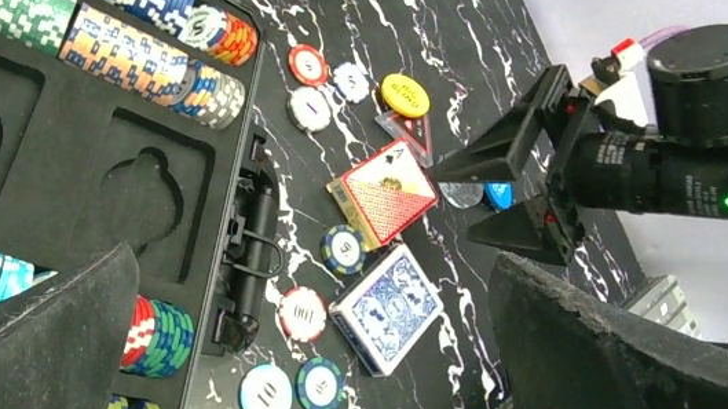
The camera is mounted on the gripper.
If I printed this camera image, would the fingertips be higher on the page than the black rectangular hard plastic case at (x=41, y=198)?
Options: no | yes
no
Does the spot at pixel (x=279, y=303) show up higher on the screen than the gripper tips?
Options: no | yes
no
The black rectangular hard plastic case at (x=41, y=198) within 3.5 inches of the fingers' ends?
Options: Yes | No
No
